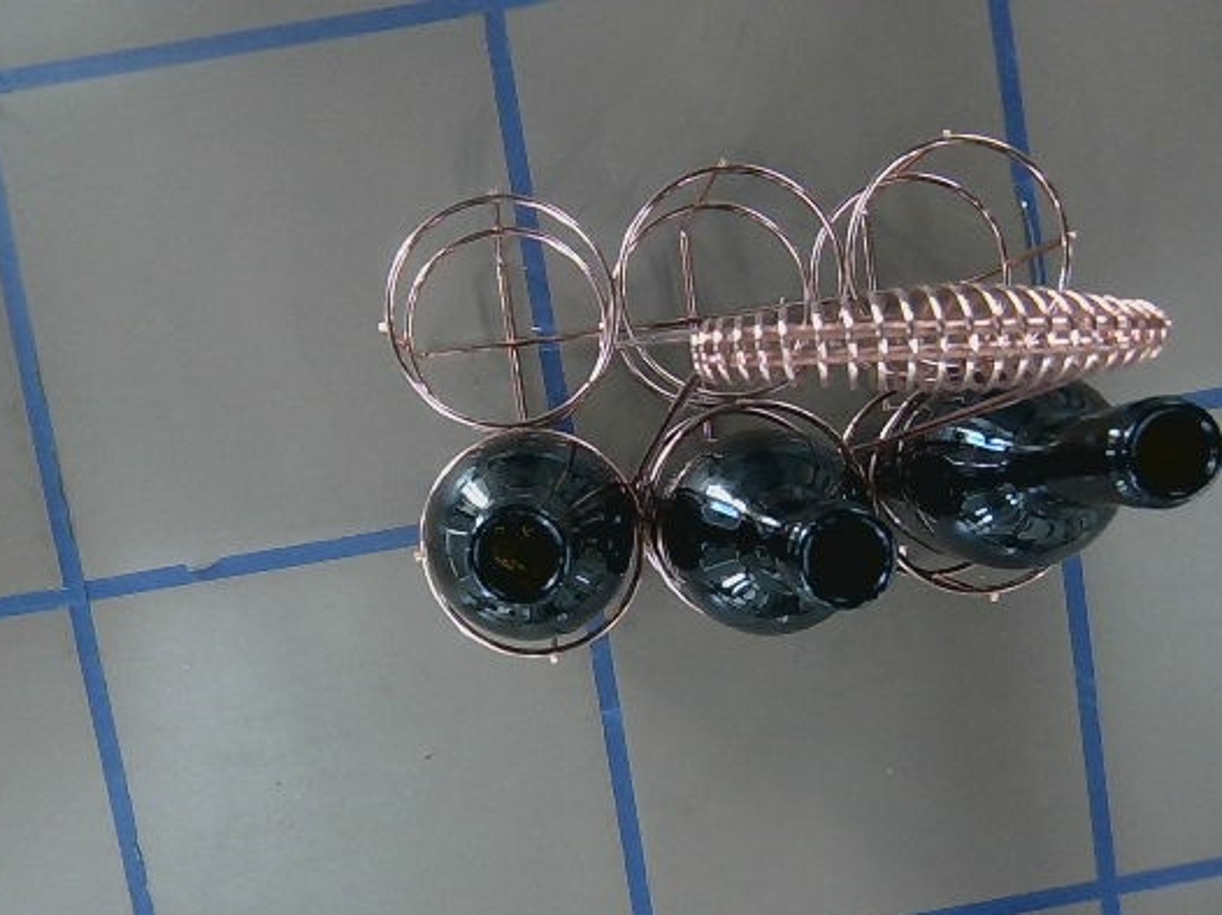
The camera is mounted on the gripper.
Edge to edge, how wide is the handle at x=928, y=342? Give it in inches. I'd estimate 0.7 in.
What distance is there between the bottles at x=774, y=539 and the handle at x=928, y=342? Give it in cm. approx 12.0 cm
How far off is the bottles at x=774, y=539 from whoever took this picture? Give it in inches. 12.3 in or so.
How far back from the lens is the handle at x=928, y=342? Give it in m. I'd estimate 0.198 m.
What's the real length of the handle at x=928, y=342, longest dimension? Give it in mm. Looks like 94 mm.
